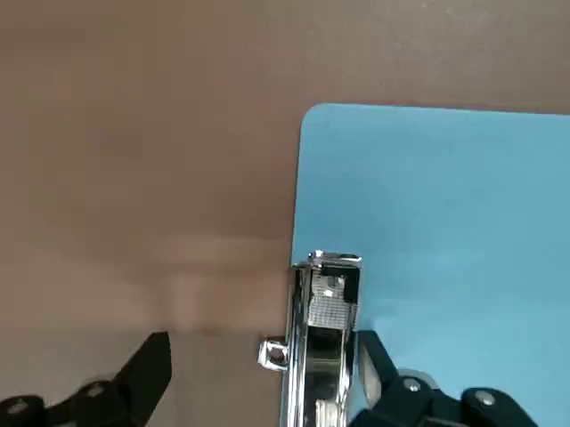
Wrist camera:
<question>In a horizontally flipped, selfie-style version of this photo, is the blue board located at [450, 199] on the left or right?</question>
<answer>Left</answer>
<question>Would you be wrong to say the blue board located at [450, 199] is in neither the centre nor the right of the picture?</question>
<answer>Yes</answer>
